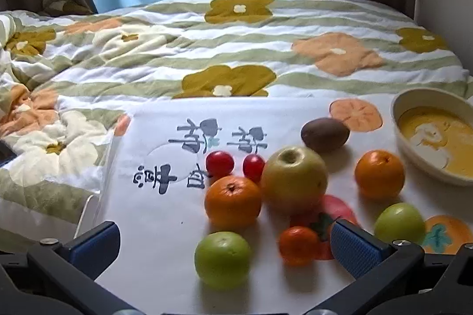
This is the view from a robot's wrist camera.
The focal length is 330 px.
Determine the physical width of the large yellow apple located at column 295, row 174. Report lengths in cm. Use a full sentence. The real-world width of the large yellow apple located at column 295, row 174 is close to 6.9cm.
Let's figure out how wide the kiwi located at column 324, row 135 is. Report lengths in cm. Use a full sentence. The width across the kiwi located at column 324, row 135 works out to 4.5cm.
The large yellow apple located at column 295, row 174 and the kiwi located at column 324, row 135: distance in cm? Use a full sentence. As the crow flies, the large yellow apple located at column 295, row 174 to the kiwi located at column 324, row 135 is 10.5cm.
